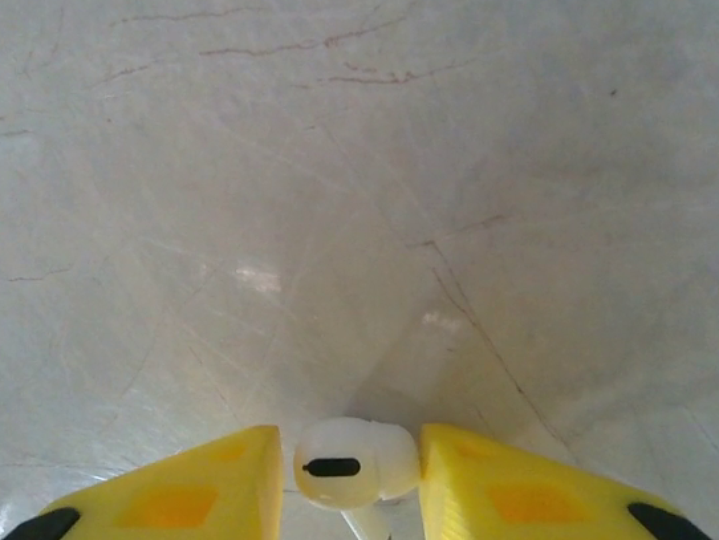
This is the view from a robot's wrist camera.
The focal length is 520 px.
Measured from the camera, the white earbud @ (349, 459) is 0.086 m away.
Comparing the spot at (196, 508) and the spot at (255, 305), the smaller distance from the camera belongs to the spot at (196, 508).
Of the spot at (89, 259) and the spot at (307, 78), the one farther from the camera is the spot at (89, 259).
